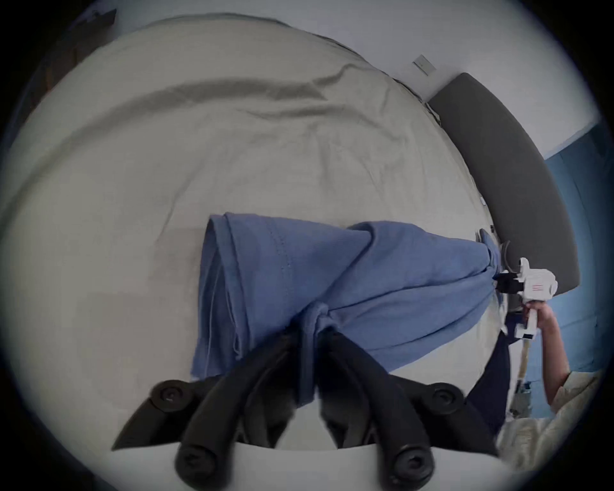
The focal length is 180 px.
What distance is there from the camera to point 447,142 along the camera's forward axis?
654mm

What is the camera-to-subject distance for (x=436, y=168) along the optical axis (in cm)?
32.5

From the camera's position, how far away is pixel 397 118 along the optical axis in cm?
32.6

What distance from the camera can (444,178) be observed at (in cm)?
33.3

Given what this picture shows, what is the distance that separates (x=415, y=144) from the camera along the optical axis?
1.011ft

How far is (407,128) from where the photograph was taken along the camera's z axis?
1.081 ft
